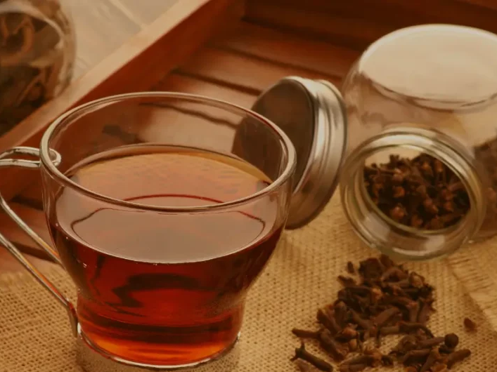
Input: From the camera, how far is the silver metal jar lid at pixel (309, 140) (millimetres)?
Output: 556 mm.
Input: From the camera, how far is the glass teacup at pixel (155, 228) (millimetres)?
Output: 453 mm.
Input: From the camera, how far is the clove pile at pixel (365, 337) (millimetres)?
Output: 523 mm.
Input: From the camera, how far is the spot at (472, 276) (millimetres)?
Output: 562 mm.
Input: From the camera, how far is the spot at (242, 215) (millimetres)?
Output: 459 mm.
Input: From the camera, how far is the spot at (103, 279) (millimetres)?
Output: 466 mm.
